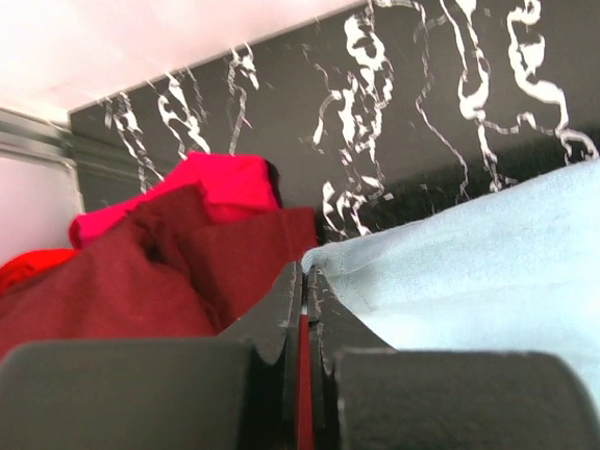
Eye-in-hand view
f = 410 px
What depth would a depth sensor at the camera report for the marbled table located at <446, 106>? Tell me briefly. 28.2 centimetres from the camera.
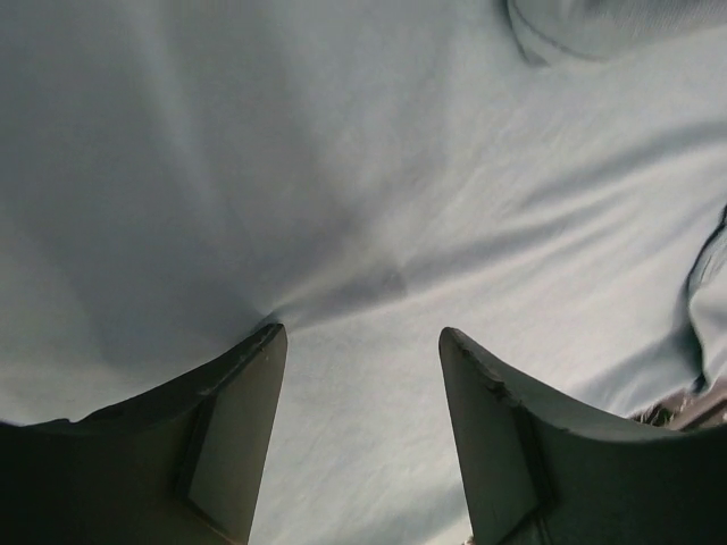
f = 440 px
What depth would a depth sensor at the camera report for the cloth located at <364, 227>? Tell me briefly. 14.7 centimetres from the camera.
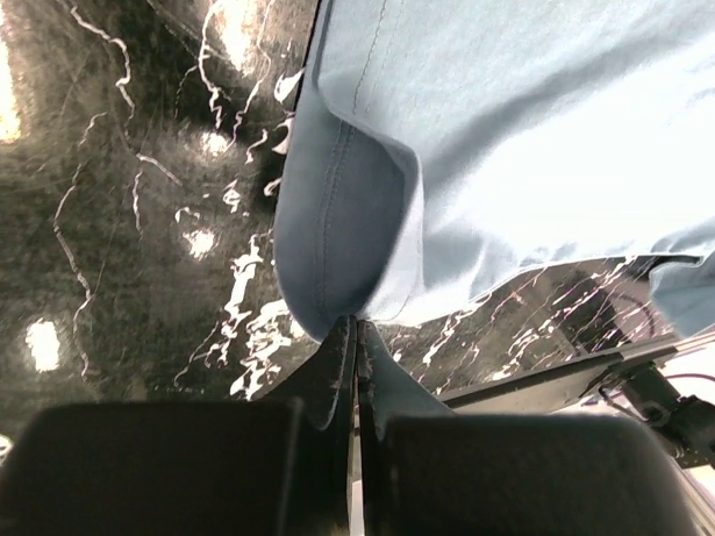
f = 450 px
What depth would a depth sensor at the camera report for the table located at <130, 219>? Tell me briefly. 15.3 centimetres from the camera.
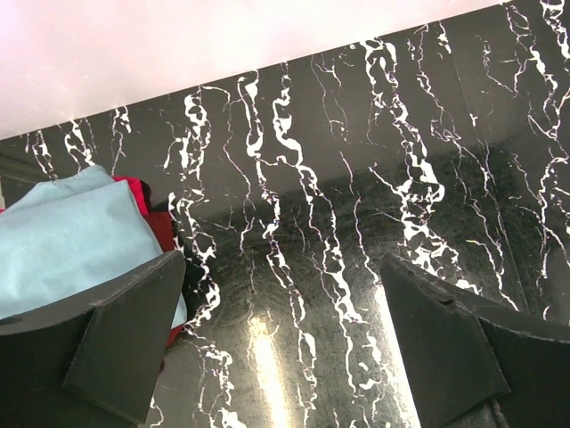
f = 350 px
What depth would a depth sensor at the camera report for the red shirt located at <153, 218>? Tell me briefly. 40.9 centimetres from the camera.
